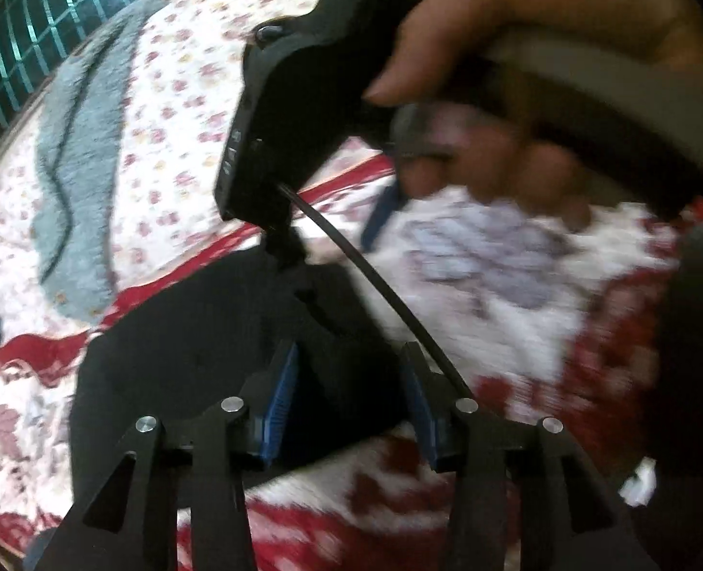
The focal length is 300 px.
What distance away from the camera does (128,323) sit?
0.598ft

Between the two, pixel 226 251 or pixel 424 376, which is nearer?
pixel 424 376

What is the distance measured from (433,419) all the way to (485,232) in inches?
7.22

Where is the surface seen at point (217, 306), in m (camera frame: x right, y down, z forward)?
(-0.088, 0.014, 0.181)

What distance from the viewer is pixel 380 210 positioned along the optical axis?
0.205 meters

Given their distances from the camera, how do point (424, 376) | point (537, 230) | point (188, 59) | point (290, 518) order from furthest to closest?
point (188, 59), point (537, 230), point (290, 518), point (424, 376)

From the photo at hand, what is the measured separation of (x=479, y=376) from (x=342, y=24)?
6.62 inches

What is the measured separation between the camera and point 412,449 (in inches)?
5.25

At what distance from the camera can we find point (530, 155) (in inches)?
2.51

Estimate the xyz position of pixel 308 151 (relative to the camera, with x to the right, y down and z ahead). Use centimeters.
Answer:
(-1.8, -5.6, 11.6)

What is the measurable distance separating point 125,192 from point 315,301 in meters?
0.492

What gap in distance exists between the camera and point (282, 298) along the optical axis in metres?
0.182

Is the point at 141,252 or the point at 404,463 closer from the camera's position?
the point at 404,463

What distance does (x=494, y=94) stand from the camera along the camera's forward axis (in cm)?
6.5

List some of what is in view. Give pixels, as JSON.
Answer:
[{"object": "black pants", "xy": [179, 350]}]

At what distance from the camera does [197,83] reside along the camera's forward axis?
15.87 inches

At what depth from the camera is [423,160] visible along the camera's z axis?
9.1 cm

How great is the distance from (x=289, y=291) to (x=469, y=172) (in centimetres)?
13.4
